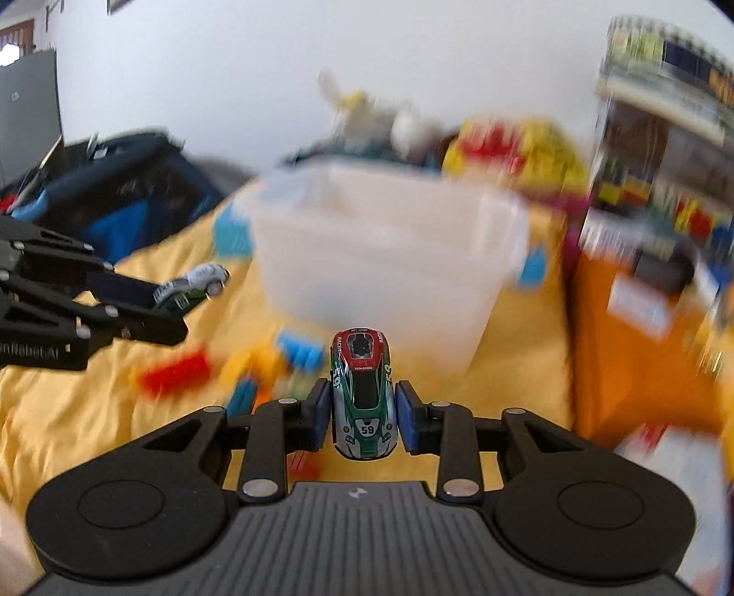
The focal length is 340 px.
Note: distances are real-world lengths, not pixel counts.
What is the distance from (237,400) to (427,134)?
60.7 cm

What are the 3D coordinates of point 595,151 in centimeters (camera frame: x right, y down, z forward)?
(37.0, -25.2, 41.2)

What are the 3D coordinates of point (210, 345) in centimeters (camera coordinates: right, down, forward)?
(-16.2, 3.9, 33.5)

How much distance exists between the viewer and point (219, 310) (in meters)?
0.369

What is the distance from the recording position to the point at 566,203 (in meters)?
0.439

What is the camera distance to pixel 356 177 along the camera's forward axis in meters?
0.402

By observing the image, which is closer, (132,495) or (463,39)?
(132,495)

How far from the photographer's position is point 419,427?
98 millimetres

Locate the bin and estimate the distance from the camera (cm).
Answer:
[390, 266], 26.7 cm

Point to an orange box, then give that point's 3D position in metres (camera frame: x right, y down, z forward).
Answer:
(642, 348), at (0.241, 0.034, 0.222)

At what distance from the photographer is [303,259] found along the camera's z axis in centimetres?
30.6

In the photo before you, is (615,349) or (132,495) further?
(615,349)

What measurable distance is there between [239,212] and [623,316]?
375 mm

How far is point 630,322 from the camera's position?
0.248m

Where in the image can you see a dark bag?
[123,193]

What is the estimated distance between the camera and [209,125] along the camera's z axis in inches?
35.78

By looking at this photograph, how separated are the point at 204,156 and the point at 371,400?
46.00 inches

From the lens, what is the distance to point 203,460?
0.206ft

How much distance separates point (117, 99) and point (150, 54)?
351 mm

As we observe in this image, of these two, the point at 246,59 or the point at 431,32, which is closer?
the point at 431,32

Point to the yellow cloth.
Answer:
(69, 404)
